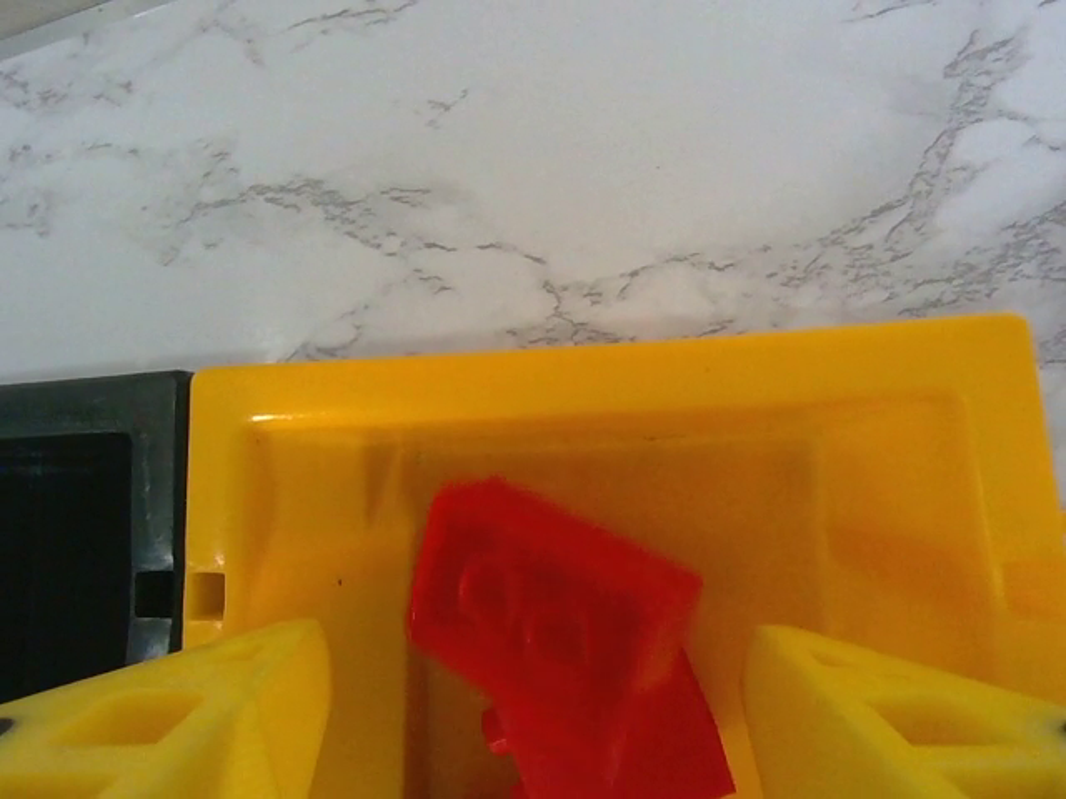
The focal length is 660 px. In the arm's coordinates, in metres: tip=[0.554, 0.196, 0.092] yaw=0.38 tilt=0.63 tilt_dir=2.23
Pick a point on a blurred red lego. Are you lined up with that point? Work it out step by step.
Blurred red lego: pixel (550, 608)
Going straight down, the gripper lands at: (556, 638)
Error right in the image ~ -0.001 m
Error up in the image ~ 0.005 m
Image right, in the arm's axes = (cos(yaw), sin(yaw)) = (cos(0.38), sin(0.38)) = (0.929, 0.371)
Image up, in the arm's axes = (-sin(yaw), cos(yaw)) = (-0.371, 0.929)
Move = error right * image right + error up * image up = -0.001 * (0.929, 0.371) + 0.005 * (-0.371, 0.929) = (-0.003, 0.004) m
Goal = tip + move = (0.554, 0.196) + (-0.003, 0.004) = (0.551, 0.200) m
Distance to move = sqrt((-0.003)**2 + 0.004**2) = 0.005 m
Lined up (within 0.02 m)? 0.005 < 0.02, so yes
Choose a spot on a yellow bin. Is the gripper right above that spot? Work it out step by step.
Yellow bin: pixel (600, 400)
Going straight down, the gripper lands at: (556, 638)
Error right in the image ~ 0.010 m
Error up in the image ~ 0.036 m
Image right, in the arm's axes = (cos(yaw), sin(yaw)) = (cos(0.38), sin(0.38)) = (0.929, 0.371)
Image up, in the arm's axes = (-sin(yaw), cos(yaw)) = (-0.371, 0.929)
Move = error right * image right + error up * image up = 0.010 * (0.929, 0.371) + 0.036 * (-0.371, 0.929) = (-0.004, 0.037) m
Goal = tip + move = (0.554, 0.196) + (-0.004, 0.037) = (0.550, 0.233) m
Distance to move = sqrt((-0.004)**2 + 0.037**2) = 0.037 m
Lined up (within 0.02 m)? 0.037 >= 0.02, so no
